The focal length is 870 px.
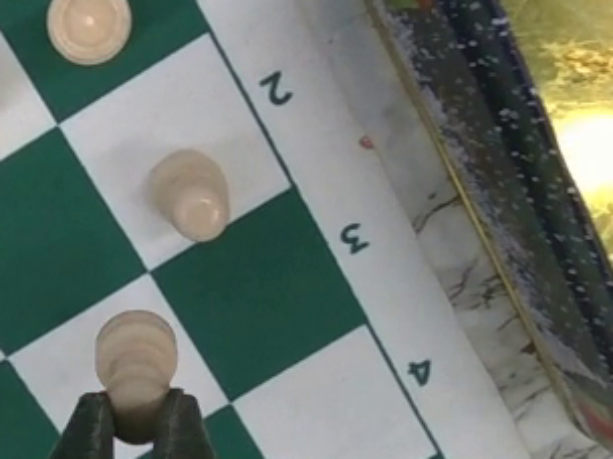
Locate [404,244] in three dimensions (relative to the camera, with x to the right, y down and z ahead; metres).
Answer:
(0.021, 0.004, 0.201)

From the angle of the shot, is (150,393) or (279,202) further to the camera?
(279,202)

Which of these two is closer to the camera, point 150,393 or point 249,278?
point 150,393

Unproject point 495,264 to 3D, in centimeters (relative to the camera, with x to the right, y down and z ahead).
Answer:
(4.2, 0.8, 20.8)

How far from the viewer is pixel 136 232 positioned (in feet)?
0.612

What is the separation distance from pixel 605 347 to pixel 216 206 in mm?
76

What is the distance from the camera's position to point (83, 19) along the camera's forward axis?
0.147 m

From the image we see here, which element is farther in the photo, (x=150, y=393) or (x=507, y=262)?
(x=507, y=262)

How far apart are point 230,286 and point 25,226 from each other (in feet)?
0.154

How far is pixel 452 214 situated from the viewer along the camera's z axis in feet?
0.669

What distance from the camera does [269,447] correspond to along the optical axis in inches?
8.05

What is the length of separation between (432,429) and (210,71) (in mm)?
99

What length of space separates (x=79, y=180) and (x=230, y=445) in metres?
0.072

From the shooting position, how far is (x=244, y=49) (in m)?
0.184

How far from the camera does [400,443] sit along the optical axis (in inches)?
8.32

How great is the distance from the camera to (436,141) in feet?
0.650

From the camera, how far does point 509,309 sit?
21.2 cm

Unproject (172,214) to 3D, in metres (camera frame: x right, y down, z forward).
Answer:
(-0.026, -0.003, 0.166)

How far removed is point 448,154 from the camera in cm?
19.6

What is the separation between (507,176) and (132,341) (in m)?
0.074

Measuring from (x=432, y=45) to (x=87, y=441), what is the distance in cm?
9.6
